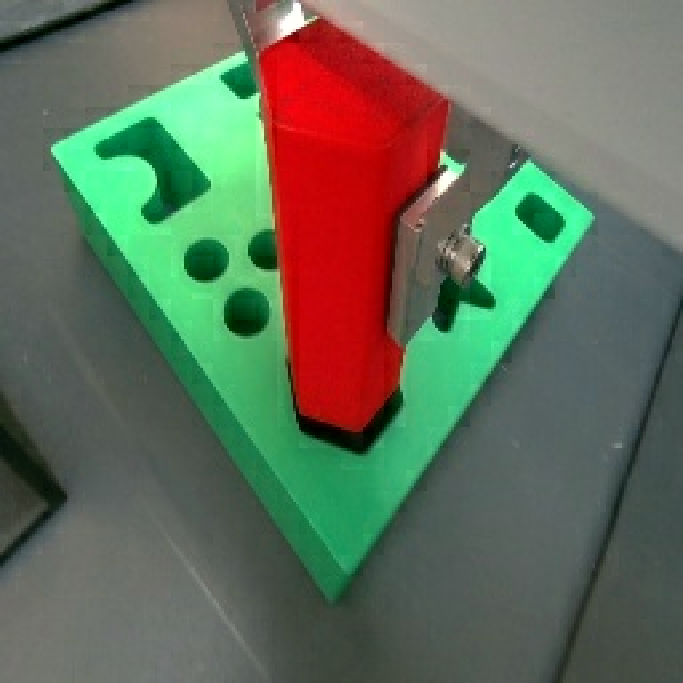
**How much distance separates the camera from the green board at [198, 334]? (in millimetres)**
about 186 millimeters

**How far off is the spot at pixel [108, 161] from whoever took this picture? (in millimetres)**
about 226 millimeters

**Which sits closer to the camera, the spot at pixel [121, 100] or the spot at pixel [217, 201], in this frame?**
the spot at pixel [217, 201]

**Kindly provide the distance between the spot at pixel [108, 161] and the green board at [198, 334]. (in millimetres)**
about 104 millimeters

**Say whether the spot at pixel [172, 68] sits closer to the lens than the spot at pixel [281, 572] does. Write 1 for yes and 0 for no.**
0

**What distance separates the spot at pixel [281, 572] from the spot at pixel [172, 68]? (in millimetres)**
about 321 millimeters

